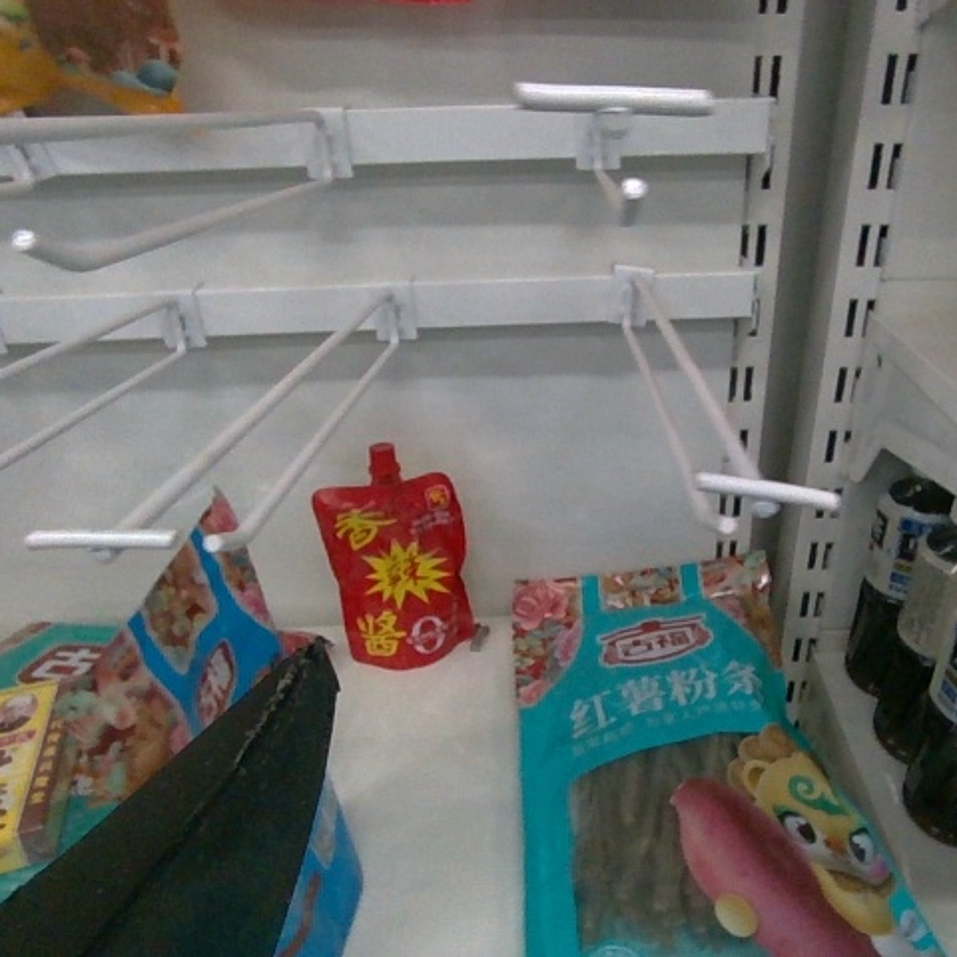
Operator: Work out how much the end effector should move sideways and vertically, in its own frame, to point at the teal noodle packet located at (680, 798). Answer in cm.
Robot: 4.4cm right / 28.9cm down
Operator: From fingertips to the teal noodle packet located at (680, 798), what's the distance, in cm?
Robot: about 36.2cm
